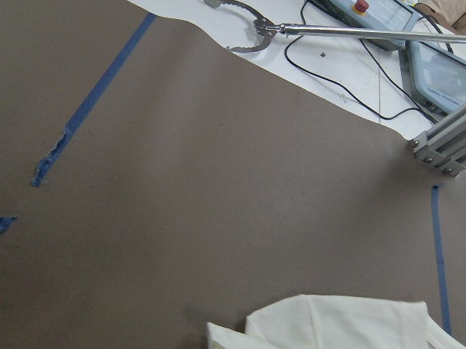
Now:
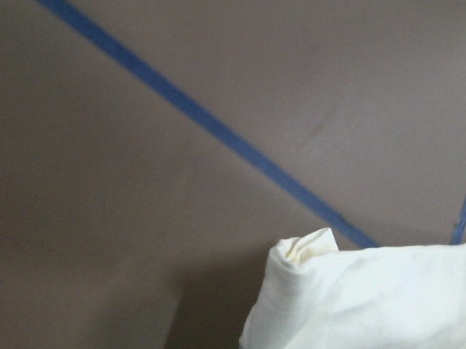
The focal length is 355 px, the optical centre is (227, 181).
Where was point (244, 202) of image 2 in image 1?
out of view
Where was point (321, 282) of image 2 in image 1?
out of view
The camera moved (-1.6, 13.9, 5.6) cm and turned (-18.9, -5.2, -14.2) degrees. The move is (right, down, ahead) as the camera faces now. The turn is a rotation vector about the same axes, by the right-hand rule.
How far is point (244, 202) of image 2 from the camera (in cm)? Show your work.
Same point in image 1: out of view, so can't triangulate
Estimated depth: about 21.3 cm
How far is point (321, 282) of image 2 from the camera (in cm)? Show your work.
Same point in image 1: out of view, so can't triangulate
Estimated depth: about 20.7 cm
